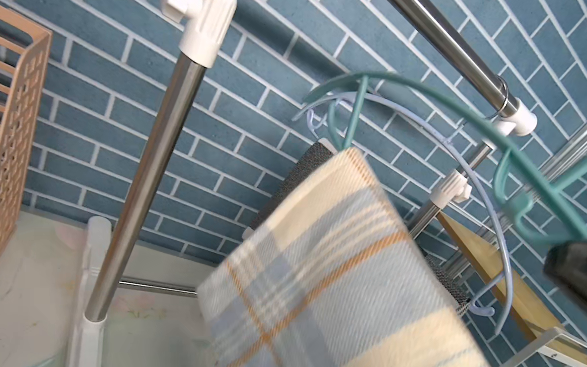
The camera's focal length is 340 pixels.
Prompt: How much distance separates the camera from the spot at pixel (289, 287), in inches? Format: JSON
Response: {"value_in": 9.7}

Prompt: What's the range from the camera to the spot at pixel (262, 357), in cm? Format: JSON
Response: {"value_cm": 24.8}

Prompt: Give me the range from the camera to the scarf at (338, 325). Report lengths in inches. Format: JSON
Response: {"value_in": 8.5}

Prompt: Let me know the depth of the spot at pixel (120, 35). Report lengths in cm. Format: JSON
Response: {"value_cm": 46.5}

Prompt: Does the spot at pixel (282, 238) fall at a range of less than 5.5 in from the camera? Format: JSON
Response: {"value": false}

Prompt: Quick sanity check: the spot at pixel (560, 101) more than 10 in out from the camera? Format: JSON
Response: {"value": true}

